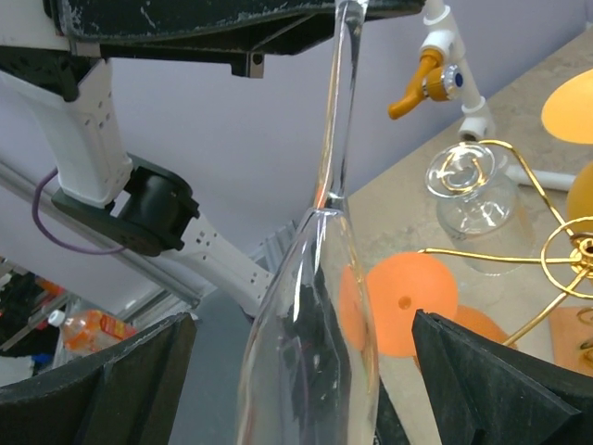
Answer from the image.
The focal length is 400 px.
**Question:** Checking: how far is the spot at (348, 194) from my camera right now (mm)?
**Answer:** 912 mm

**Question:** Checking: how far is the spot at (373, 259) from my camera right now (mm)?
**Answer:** 746 mm

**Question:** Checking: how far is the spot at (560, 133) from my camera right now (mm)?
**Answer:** 269 mm

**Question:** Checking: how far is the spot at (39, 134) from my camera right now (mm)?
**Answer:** 689 mm

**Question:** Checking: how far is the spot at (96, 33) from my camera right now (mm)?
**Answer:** 146 mm

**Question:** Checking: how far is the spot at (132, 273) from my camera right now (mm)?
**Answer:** 1006 mm

